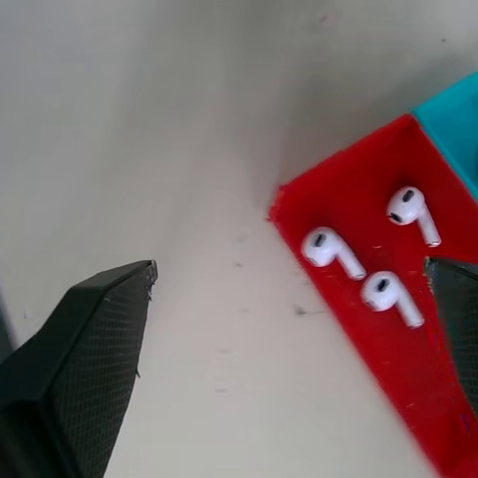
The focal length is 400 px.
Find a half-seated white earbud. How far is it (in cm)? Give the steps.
Position in the image: (383, 291)
Opposite edges: (369, 277), (418, 326)
Apparent span = sqrt((418 - 369)^2 + (326 - 277)^2) = 69 px
Physical span: about 3.2 cm
Depth = focal length * physical span / apparent span = 400 * 3.2 / 69 = 18.6 cm
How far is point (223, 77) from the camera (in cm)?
21.2
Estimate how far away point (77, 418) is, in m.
0.062
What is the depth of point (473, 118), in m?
0.212
